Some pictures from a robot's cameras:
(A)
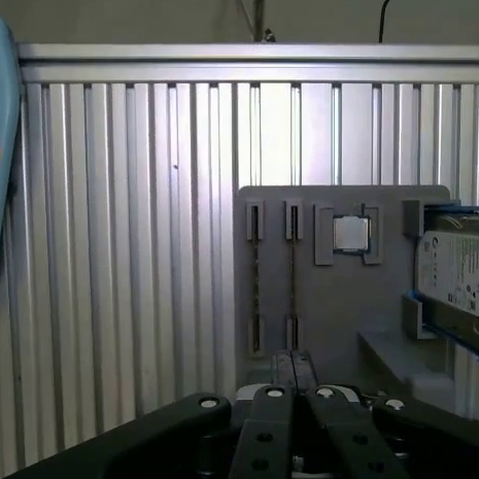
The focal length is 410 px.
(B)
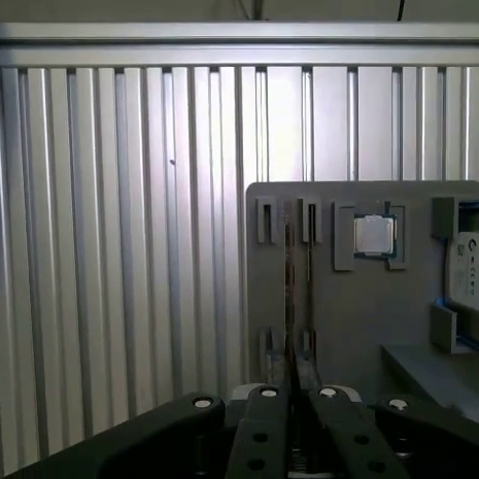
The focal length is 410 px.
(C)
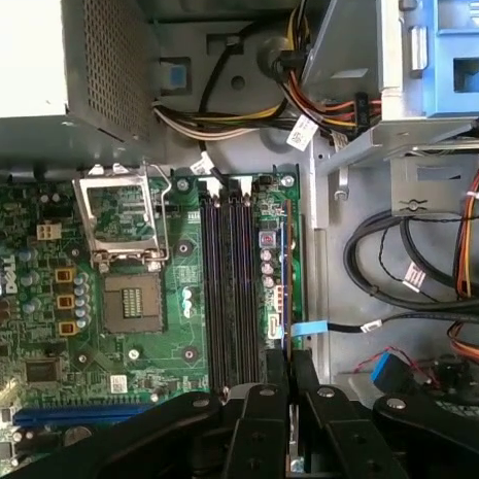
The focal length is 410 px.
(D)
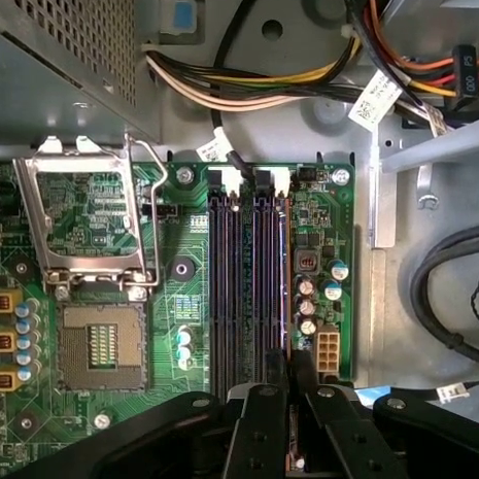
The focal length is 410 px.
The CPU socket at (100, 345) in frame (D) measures 1.6 inches across.
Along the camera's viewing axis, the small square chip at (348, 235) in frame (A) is 15.2 inches out.
